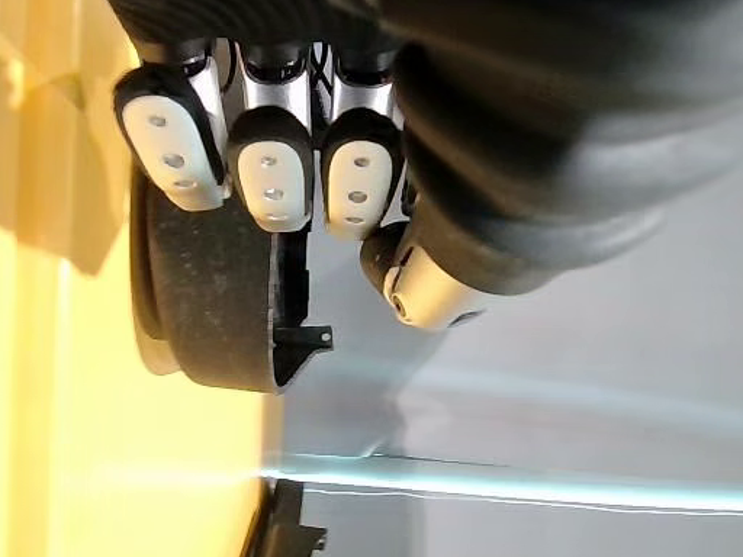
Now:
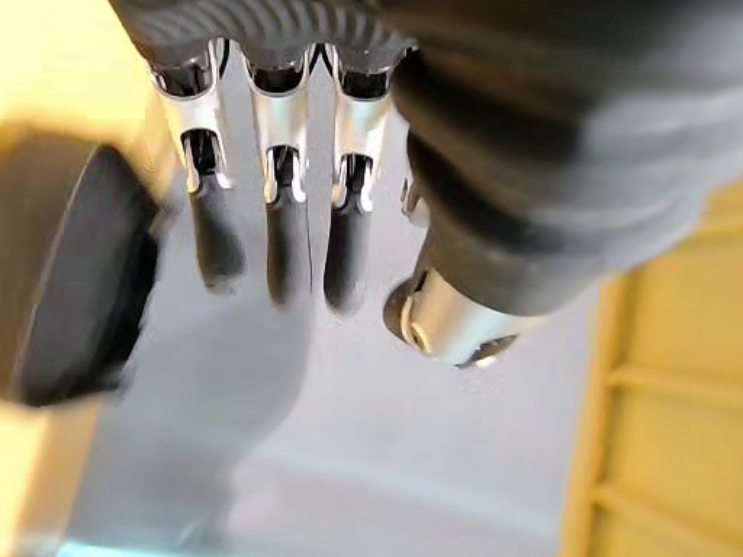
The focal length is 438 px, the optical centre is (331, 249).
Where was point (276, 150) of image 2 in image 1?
moved
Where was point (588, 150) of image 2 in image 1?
on the gripper
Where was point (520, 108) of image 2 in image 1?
on the gripper
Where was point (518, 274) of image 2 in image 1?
on the gripper
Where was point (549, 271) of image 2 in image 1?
on the gripper
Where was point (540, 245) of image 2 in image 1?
on the gripper
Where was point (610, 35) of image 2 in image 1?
on the gripper
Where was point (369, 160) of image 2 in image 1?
moved
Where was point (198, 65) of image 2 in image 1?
on the gripper
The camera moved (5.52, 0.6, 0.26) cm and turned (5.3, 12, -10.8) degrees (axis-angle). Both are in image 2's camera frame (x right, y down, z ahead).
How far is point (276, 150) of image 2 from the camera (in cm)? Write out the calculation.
In image 1: it moved, so can't triangulate
Depth by eye ≈ 14.5 cm
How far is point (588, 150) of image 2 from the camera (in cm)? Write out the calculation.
In image 1: it moves with the camera, so can't triangulate
Depth by eye ≈ 5.2 cm
